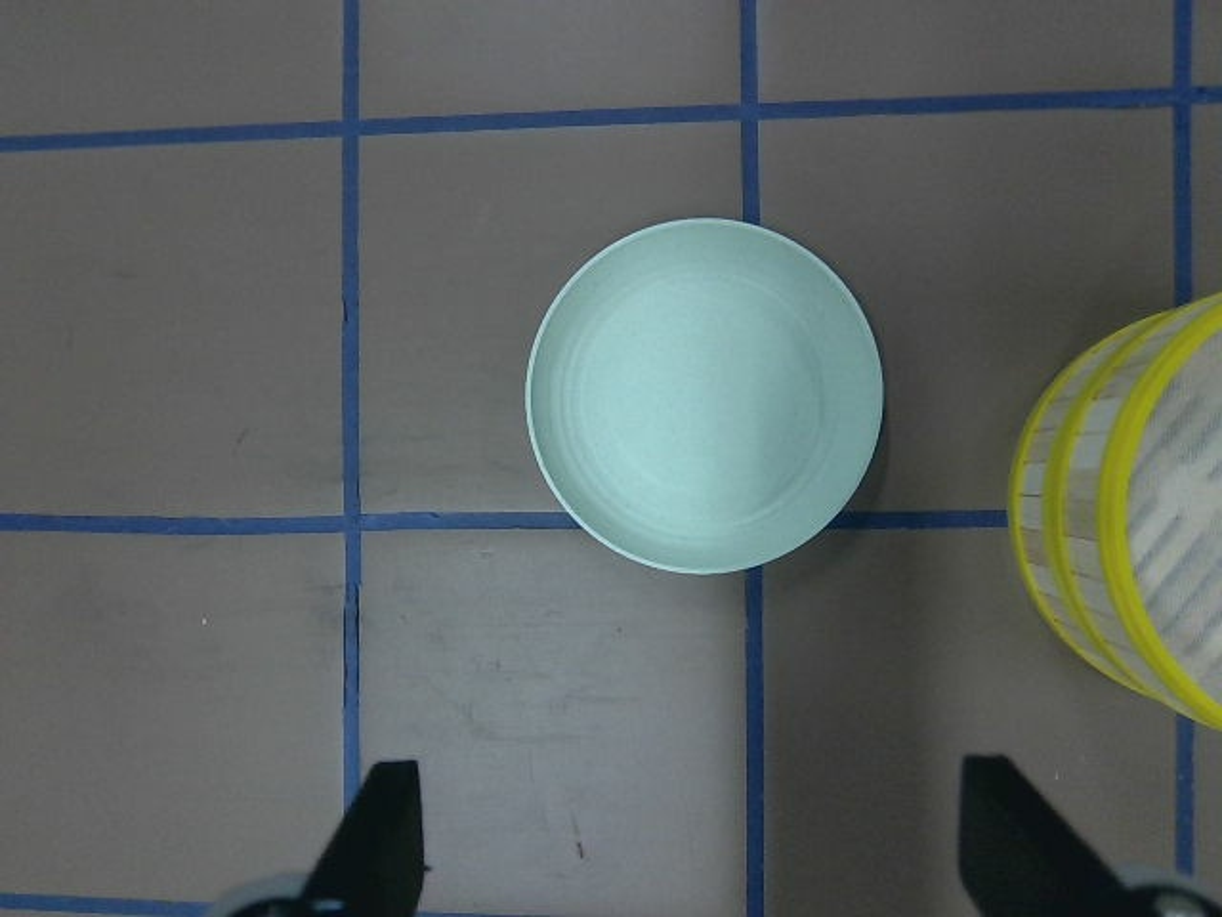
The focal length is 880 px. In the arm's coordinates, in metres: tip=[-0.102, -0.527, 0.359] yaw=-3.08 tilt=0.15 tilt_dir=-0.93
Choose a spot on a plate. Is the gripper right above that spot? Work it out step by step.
Plate: at (707, 373)
Spot straight below the gripper: (689, 576)
Offset right in the image ≈ 0.011 m
Offset up in the image ≈ 0.118 m
Image right, in the arm's axes = (cos(yaw), sin(yaw)) = (cos(-3.08), sin(-3.08)) = (-0.998, -0.062)
Image up, in the arm's axes = (-sin(yaw), cos(yaw)) = (0.062, -0.998)
Move = offset right · image right + offset up · image up = 0.011 · (-0.998, -0.062) + 0.118 · (0.062, -0.998) = (-0.004, -0.118) m
Goal = tip + move = (-0.102, -0.527) + (-0.004, -0.118) = (-0.106, -0.645) m
Distance to move = √((-0.004)² + (-0.118)²) = 0.118 m
Lined up (within 0.02 m)? 0.118 ≥ 0.02, so no
